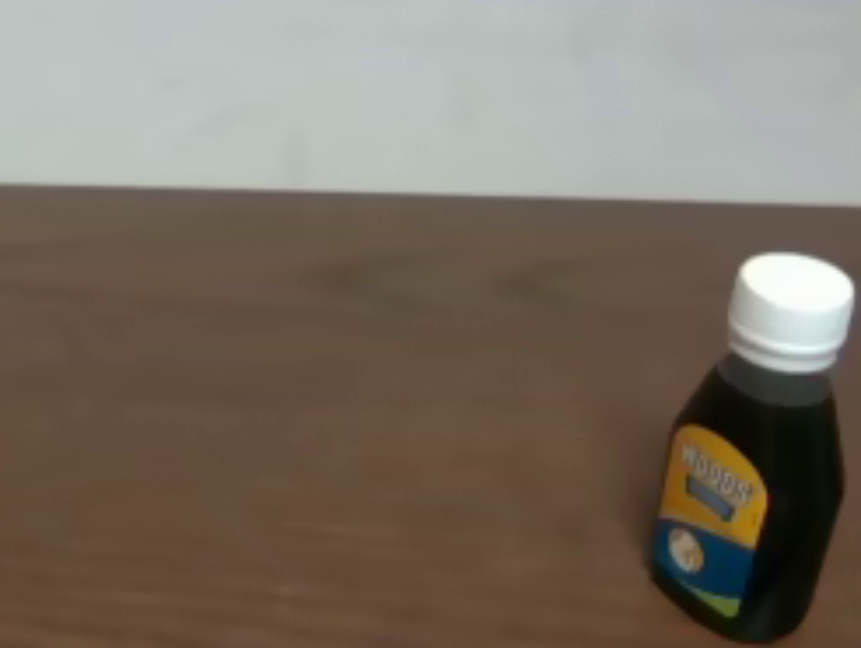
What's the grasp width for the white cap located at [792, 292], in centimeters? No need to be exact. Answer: 3 cm
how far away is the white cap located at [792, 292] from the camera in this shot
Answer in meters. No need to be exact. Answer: 0.29 m
